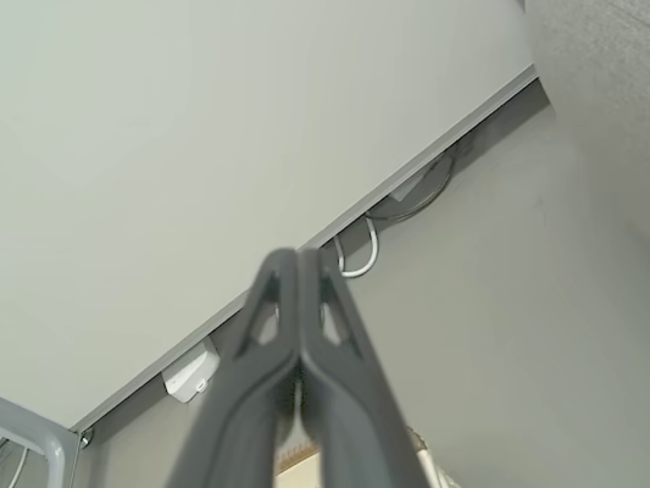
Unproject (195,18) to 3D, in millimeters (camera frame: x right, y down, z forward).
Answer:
(-139, -242, 630)

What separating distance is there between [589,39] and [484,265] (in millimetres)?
410

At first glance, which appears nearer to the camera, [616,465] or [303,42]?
[616,465]

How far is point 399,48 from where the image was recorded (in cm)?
69.5

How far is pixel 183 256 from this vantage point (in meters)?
0.806

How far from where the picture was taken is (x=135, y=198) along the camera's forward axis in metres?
0.740

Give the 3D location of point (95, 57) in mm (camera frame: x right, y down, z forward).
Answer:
(-248, -202, 632)

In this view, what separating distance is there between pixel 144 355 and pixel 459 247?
19.36 inches

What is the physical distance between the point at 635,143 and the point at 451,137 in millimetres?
472

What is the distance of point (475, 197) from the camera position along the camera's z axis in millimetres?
796

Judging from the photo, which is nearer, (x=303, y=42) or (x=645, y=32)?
(x=645, y=32)

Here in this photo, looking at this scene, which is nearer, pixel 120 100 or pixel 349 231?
pixel 120 100

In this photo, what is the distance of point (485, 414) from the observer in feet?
1.979

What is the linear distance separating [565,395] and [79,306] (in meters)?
0.625

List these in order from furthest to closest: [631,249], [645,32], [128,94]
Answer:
1. [128,94]
2. [631,249]
3. [645,32]

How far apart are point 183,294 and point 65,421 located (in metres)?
0.326

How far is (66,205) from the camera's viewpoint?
0.727 m

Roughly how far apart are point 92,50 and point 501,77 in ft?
1.589

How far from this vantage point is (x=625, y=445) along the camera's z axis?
50.4 cm

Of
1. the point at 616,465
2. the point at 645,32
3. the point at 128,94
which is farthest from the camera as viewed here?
the point at 128,94

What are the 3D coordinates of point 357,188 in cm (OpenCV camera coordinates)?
(4.2, -7.5, 79.6)

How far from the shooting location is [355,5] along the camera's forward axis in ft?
2.151

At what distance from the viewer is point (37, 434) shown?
3.057 ft
